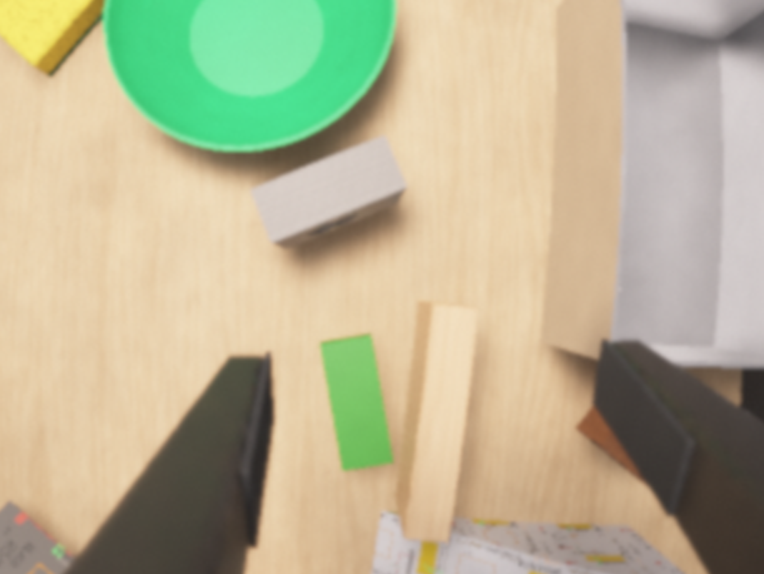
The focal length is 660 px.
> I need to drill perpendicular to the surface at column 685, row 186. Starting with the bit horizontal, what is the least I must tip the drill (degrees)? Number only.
90
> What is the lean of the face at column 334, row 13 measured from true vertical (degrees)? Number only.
51
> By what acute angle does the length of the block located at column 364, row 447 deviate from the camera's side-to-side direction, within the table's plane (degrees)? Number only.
80
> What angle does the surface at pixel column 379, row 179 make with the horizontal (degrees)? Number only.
1
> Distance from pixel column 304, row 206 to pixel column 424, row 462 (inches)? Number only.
5.1
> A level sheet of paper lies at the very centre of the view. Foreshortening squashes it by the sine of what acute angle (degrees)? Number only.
87
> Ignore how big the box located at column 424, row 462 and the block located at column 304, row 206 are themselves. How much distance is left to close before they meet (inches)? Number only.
2.1
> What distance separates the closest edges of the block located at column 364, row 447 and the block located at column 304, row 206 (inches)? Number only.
2.1
